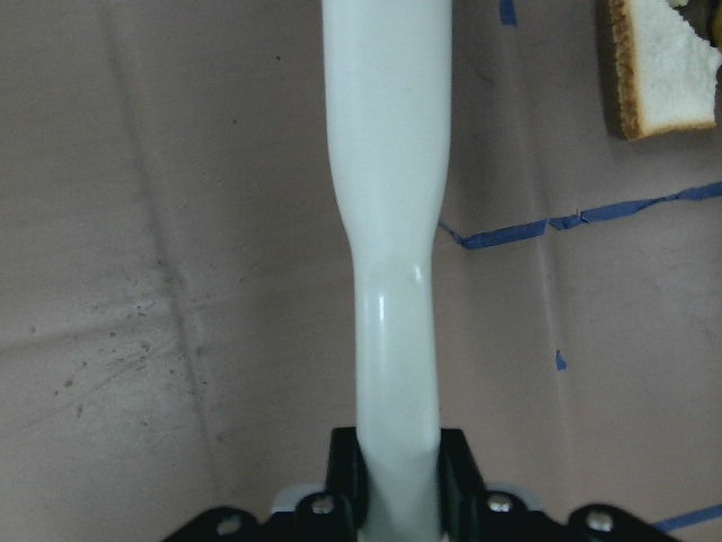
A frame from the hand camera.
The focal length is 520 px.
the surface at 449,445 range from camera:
14.3 cm
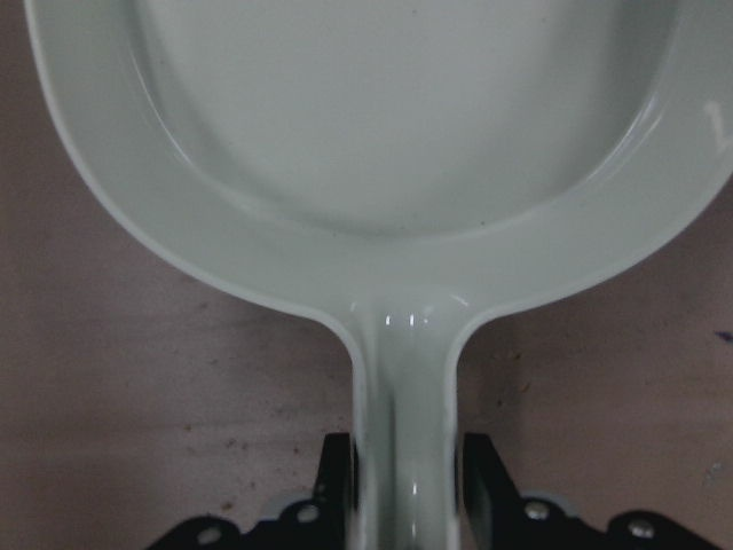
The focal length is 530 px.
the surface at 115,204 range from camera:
16.3 cm
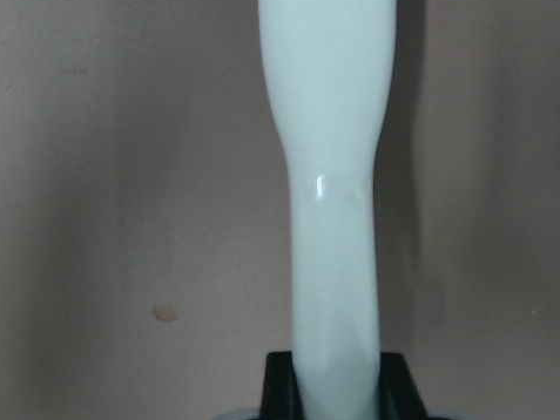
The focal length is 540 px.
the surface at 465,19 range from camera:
20.0 cm
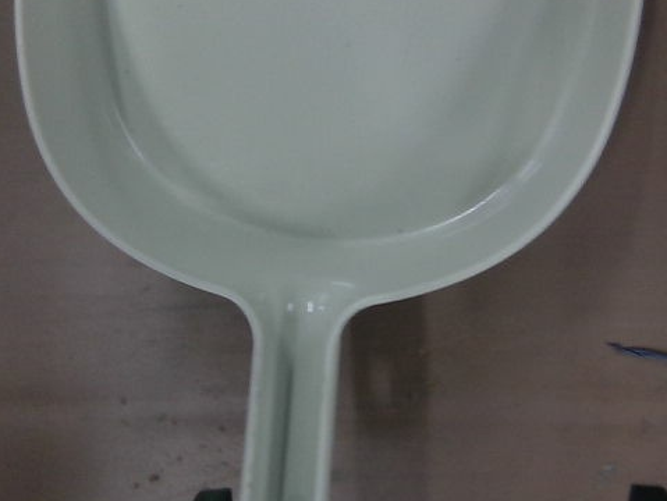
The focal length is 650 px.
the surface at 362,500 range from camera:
30.2 cm
